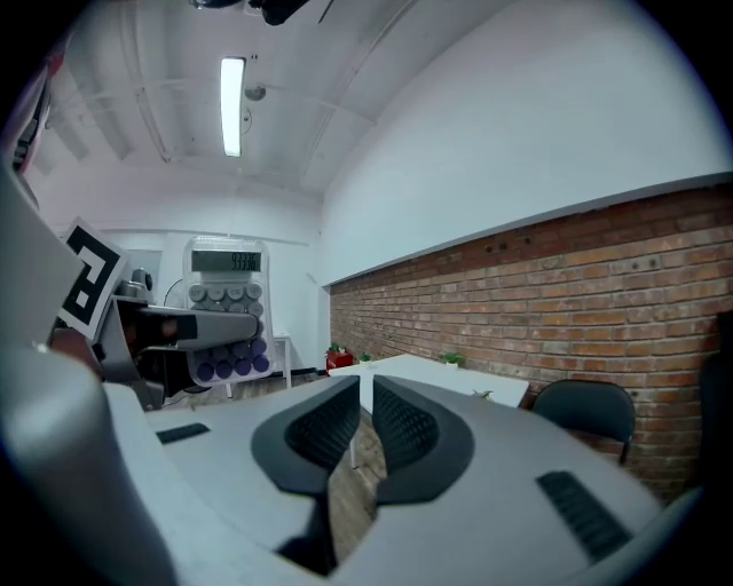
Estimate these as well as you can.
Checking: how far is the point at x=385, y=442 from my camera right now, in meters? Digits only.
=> 0.083
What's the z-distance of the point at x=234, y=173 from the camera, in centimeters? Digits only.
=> 198.4
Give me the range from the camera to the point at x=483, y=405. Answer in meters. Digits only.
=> 0.060
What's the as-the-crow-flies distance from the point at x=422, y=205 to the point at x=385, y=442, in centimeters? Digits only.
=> 110.7
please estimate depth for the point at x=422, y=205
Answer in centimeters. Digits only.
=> 95.3
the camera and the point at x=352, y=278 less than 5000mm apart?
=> Yes.
